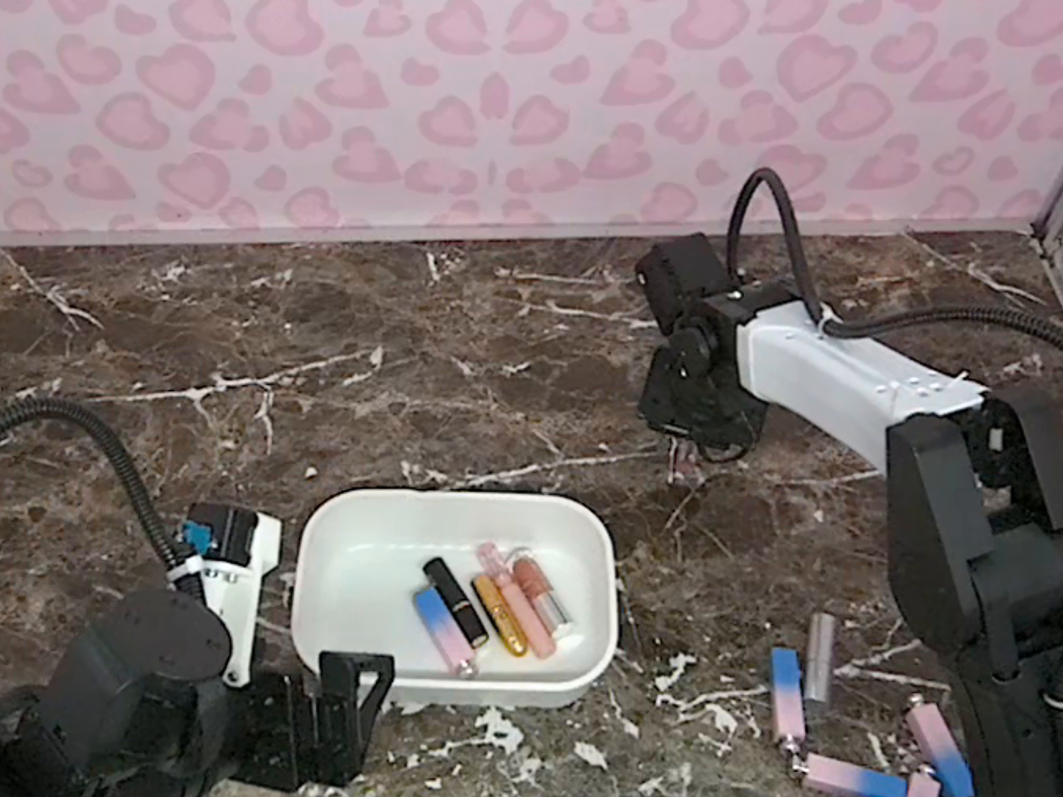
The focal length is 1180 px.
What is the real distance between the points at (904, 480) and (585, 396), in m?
0.500
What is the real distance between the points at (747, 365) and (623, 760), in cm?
32.2
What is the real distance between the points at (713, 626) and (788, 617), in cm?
6.3
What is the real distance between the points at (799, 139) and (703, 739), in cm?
61.2
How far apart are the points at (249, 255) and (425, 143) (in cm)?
21.8
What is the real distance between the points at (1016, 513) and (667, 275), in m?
0.335
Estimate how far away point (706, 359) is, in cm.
81.8
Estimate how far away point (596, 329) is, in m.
1.157
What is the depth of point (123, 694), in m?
0.491
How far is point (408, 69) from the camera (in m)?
1.128
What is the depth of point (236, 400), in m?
1.113
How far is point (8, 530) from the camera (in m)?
1.022
